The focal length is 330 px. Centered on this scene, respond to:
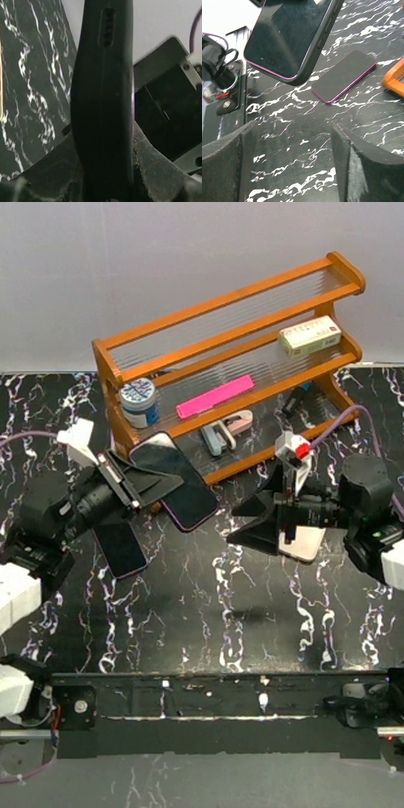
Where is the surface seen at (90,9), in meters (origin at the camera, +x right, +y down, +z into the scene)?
(-0.003, -0.023, 0.083)

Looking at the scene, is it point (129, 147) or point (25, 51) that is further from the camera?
point (25, 51)

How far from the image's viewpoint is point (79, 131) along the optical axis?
7.0 cm

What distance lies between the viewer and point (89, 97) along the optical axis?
69 millimetres

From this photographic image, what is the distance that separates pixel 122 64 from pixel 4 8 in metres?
0.513

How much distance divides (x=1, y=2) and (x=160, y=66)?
1.165 ft

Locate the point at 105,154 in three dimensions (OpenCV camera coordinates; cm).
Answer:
(0.1, 1.1, 7.2)

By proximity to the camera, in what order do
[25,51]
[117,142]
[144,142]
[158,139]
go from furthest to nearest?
[25,51] → [158,139] → [144,142] → [117,142]

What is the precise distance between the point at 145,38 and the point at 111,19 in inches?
27.64

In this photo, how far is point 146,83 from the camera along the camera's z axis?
27.7 cm

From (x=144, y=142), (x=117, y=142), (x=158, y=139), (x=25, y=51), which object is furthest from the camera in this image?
(x=25, y=51)

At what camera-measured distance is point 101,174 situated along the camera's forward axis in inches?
3.01

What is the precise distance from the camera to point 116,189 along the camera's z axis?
0.263 feet

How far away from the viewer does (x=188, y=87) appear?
0.905ft

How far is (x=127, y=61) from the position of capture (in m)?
0.073

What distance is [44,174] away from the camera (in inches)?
3.22

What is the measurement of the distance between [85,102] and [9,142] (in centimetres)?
43.1

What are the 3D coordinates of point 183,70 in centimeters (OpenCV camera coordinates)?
(7.0, -2.6, 27.6)

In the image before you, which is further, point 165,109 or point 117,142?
point 165,109

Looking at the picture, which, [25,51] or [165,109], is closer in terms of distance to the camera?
[165,109]

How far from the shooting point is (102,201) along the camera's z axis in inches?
3.31

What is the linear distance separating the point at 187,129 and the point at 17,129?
302 millimetres

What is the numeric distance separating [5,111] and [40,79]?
0.407 ft
